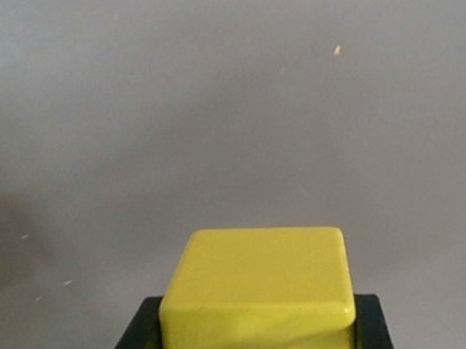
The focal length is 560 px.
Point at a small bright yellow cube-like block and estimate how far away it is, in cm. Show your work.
Position in the image: (258, 341)
Edges: (161, 348), (359, 343)
Size in pixels = √((359 − 161)² + (348 − 343)²) = 198 px
Physical size ≈ 4.9 cm
Distance from the camera = focal length × physical size / size in pixels = 560 × 4.9 / 198 = 13.9 cm
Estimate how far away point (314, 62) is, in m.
0.43
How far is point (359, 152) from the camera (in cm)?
45.2
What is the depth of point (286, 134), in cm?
44.6
